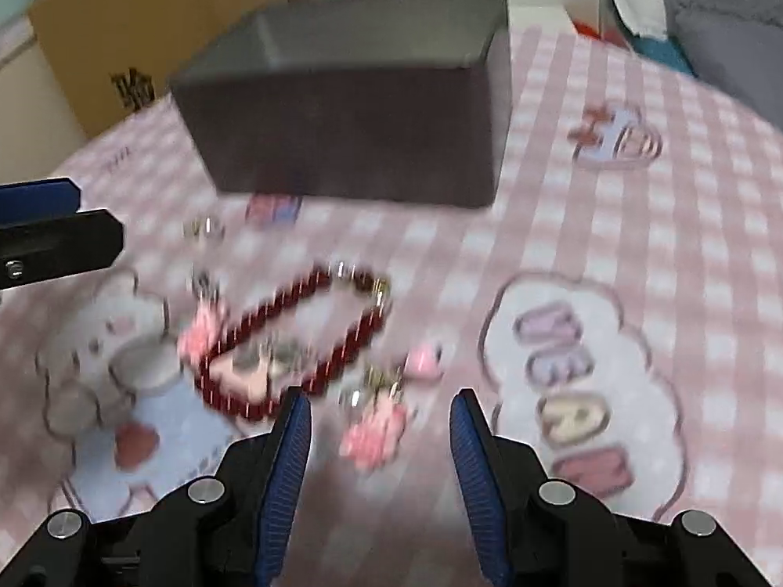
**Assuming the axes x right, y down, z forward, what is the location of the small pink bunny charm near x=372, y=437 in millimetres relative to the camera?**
[-1, 46, 139]

